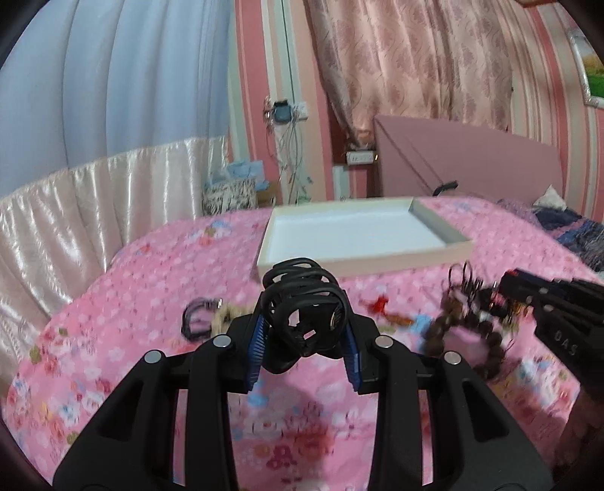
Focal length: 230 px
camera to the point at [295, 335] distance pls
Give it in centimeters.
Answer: 9.3
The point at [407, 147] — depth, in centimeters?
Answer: 104.8
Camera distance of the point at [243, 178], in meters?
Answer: 1.126
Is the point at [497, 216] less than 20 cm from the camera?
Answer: no
